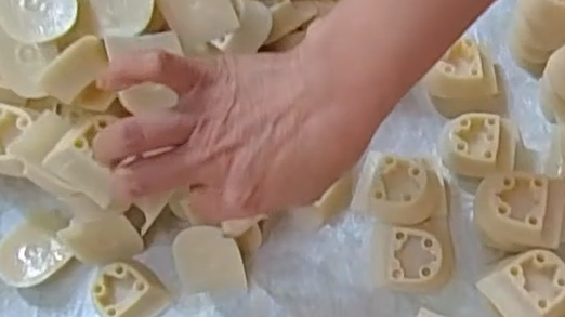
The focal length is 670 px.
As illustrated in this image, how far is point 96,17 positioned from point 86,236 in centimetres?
12.4

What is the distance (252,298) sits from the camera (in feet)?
1.305

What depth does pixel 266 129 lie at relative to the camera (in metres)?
0.313

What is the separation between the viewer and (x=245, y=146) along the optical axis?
316 mm

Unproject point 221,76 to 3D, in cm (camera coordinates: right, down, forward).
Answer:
(-2.8, -3.9, 32.4)

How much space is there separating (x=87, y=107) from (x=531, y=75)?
10.74 inches

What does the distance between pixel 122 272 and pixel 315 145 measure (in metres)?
0.160

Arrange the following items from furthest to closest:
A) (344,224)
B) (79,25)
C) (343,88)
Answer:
1. (344,224)
2. (79,25)
3. (343,88)

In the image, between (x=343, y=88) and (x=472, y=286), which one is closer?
(x=343, y=88)

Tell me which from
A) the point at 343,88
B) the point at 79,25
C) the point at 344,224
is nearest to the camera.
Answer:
the point at 343,88

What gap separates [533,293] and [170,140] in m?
0.194

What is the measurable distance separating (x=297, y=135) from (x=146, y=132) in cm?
6.8

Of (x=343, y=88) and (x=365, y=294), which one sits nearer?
(x=343, y=88)

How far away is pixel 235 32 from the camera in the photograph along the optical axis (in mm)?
365

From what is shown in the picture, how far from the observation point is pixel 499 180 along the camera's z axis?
0.342 m

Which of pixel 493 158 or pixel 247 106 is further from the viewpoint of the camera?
pixel 493 158

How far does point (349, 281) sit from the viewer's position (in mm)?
392

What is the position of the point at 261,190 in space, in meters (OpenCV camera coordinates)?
(-0.010, 0.016, 0.322)

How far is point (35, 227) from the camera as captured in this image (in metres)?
0.428

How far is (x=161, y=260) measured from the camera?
1.370ft

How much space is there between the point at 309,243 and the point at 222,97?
125 mm

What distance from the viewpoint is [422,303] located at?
381mm

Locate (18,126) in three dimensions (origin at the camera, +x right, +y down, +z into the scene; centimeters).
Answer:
(-14.2, -1.7, 38.3)
